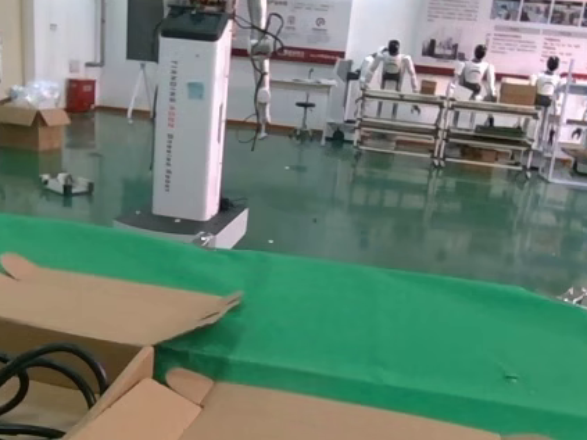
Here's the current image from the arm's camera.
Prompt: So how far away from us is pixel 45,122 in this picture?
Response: 524.6 cm

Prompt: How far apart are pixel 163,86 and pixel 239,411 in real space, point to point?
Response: 228.9 cm

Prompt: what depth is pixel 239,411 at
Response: 42.9 cm

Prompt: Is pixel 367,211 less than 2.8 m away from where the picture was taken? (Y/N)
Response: N

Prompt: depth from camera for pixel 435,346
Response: 58.7 cm

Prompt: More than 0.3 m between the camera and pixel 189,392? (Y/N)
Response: Y

